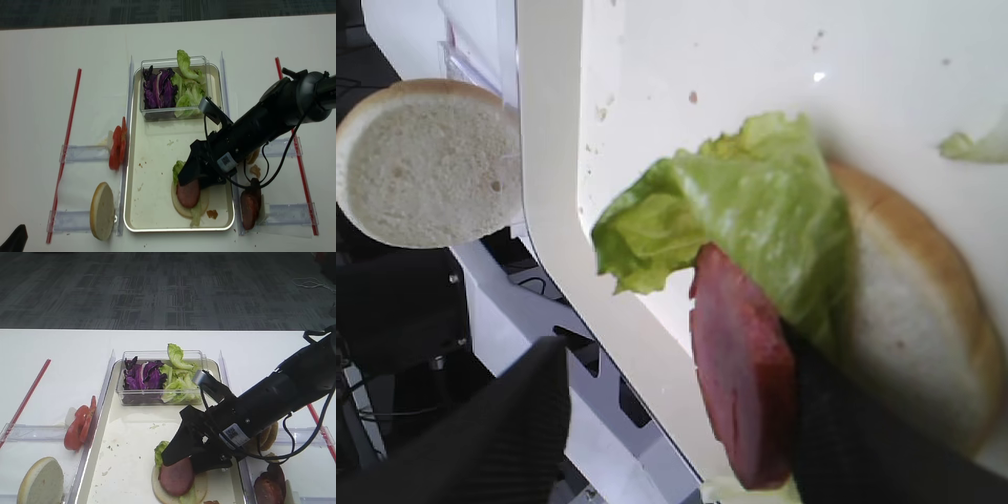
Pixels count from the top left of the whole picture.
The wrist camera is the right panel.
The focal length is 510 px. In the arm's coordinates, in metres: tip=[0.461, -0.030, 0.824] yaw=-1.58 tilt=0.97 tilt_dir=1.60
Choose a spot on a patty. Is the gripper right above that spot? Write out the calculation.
Patty: at (741, 389)
Going straight down, the gripper lands at: (714, 360)
Error right in the picture ≈ 0.014 m
Error up in the picture ≈ 0.003 m
Picture right, in the arm's axes = (cos(yaw), sin(yaw)) = (cos(-1.58), sin(-1.58)) = (-0.009, -1.000)
Picture up, in the arm's axes = (-sin(yaw), cos(yaw)) = (1.000, -0.009)
Move = error right · picture right + error up · picture up = 0.014 · (-0.009, -1.000) + 0.003 · (1.000, -0.009) = (0.003, -0.014) m
New position = tip + move = (0.461, -0.030) + (0.003, -0.014) = (0.464, -0.044) m
Length of the move = √(0.003² + (-0.014)²) = 0.014 m
Lined up (within 0.02 m)? 0.014 < 0.02, so yes
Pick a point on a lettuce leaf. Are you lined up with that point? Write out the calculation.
Lettuce leaf: at (745, 221)
Going straight down, the gripper lands at: (714, 360)
Error right in the picture ≈ 0.008 m
Error up in the picture ≈ 0.039 m
Picture right, in the arm's axes = (cos(yaw), sin(yaw)) = (cos(-1.58), sin(-1.58)) = (-0.009, -1.000)
Picture up, in the arm's axes = (-sin(yaw), cos(yaw)) = (1.000, -0.009)
Move = error right · picture right + error up · picture up = 0.008 · (-0.009, -1.000) + 0.039 · (1.000, -0.009) = (0.039, -0.008) m
New position = tip + move = (0.461, -0.030) + (0.039, -0.008) = (0.500, -0.038) m
Length of the move = √(0.039² + (-0.008)²) = 0.040 m
Lined up (within 0.02 m)? 0.040 ≥ 0.02, so no
